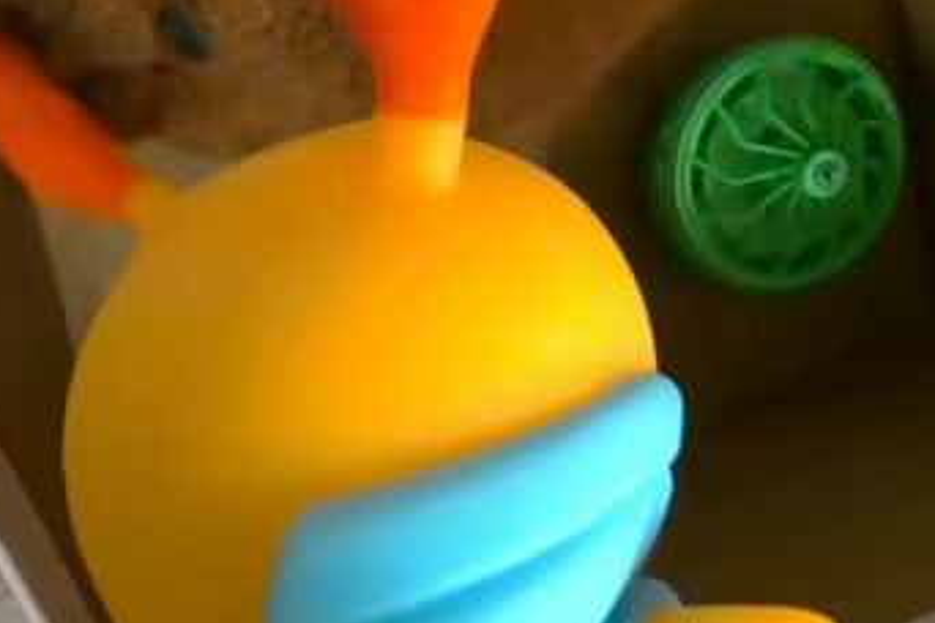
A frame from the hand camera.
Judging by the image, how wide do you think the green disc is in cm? Edge to edge, the green disc spans 5.2 centimetres.
